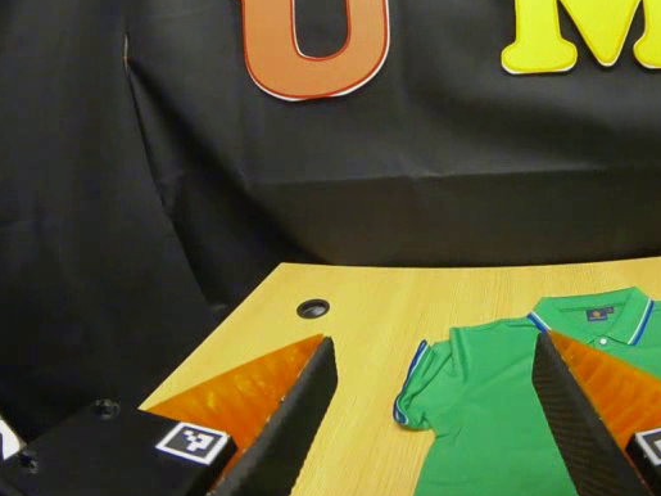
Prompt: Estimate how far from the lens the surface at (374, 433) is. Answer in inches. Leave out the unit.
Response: 15.6

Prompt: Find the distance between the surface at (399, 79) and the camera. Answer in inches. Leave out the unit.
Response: 21.9

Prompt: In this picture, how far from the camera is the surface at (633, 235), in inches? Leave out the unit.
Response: 20.5

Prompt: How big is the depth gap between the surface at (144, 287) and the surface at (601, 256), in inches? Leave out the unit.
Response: 8.7

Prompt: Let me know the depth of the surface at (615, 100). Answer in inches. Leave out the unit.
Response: 16.9

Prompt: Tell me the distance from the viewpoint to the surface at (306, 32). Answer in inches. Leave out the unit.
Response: 22.9

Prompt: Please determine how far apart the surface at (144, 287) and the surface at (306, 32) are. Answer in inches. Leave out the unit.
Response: 24.5

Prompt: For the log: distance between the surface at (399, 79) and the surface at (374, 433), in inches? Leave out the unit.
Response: 21.1

